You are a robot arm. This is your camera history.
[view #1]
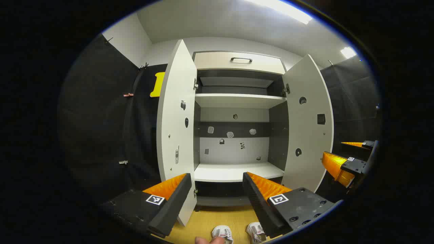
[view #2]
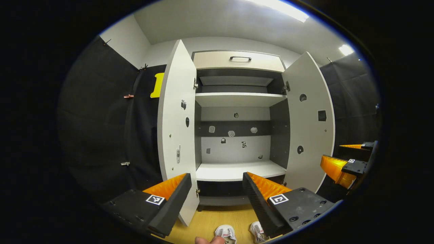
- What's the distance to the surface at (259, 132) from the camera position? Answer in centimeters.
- Approx. 71.5 centimeters.
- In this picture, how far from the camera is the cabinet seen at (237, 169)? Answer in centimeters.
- Approx. 56.4 centimeters.
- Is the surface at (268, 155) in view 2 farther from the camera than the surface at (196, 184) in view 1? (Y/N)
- Y.
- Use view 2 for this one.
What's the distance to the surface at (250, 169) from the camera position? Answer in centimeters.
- Approx. 54.5 centimeters.
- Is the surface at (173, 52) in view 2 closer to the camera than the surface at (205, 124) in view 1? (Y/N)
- Y.
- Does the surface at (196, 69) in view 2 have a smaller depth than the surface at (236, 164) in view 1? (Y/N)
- Y.
